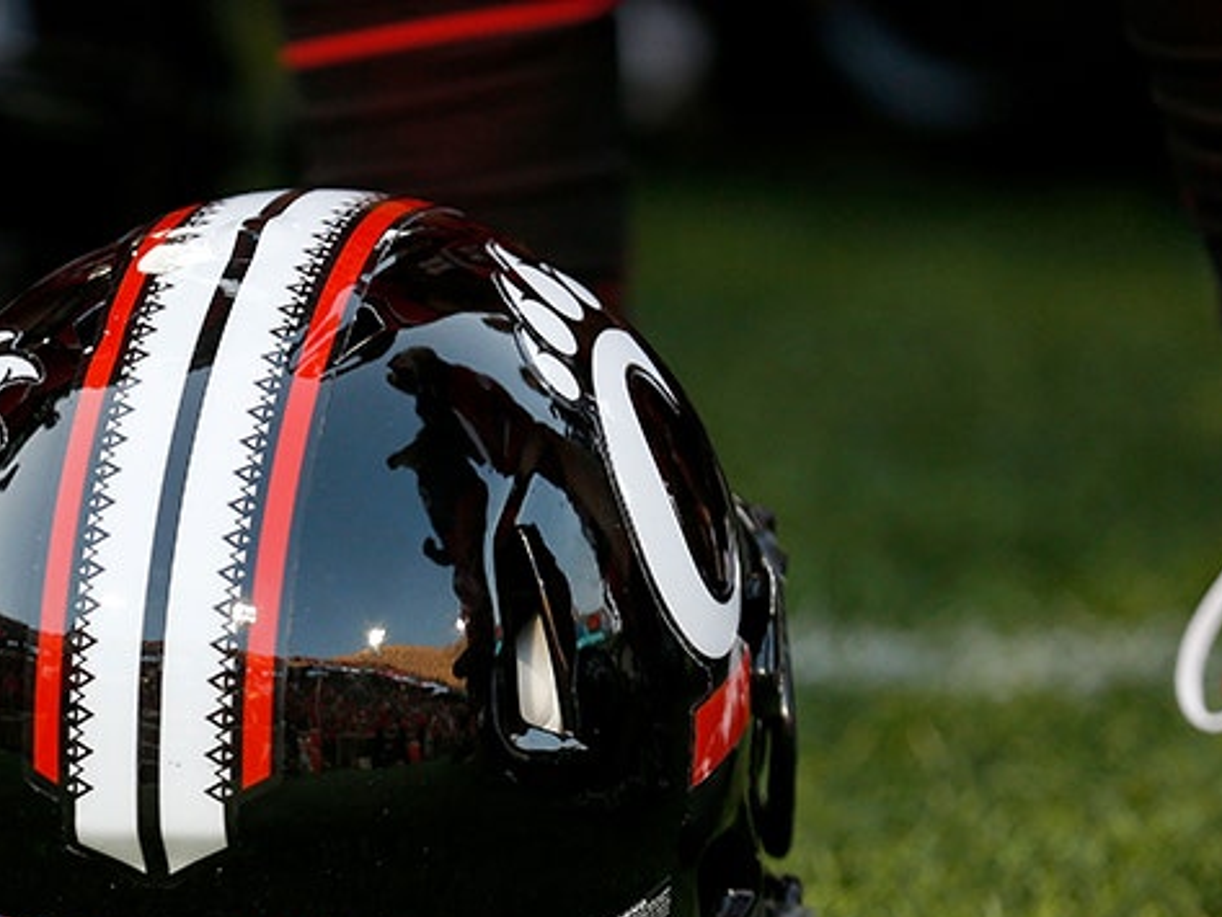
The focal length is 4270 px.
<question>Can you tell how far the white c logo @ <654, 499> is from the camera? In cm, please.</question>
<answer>Roughly 106.6 centimetres from the viewpoint.</answer>
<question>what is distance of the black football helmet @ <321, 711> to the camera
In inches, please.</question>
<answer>Roughly 40.3 inches from the viewpoint.</answer>
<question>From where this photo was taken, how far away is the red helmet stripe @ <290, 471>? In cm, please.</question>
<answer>That's 103.0 centimetres.</answer>
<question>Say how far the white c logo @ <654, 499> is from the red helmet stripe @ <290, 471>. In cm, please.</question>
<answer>Close to 9.8 centimetres.</answer>
